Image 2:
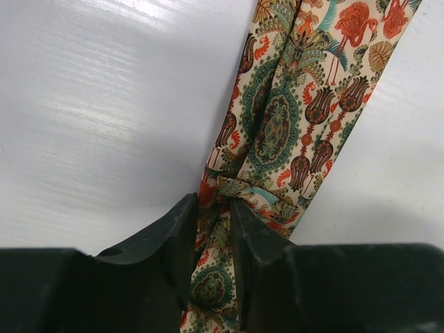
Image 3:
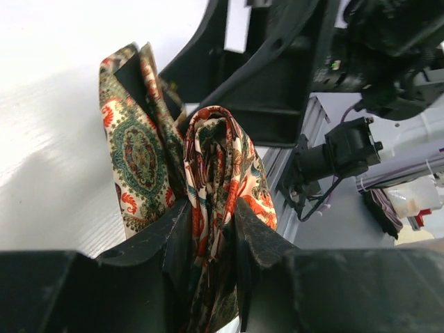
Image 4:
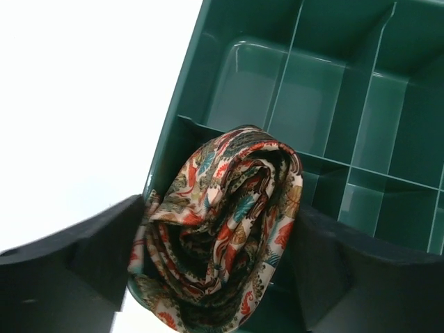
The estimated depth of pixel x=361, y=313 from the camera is 0.068 metres.
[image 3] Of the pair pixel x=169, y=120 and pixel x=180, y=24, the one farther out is pixel x=180, y=24.
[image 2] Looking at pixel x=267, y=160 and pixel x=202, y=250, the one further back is pixel x=202, y=250.
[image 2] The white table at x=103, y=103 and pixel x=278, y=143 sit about 0.088 metres from each other.
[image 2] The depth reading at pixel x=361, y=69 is 0.134 metres.
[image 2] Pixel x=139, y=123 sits 0.135 metres from the camera.
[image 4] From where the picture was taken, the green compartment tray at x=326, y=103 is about 0.251 metres away.
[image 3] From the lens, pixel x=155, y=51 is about 0.344 metres away.
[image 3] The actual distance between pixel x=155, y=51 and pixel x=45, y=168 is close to 0.205 metres.
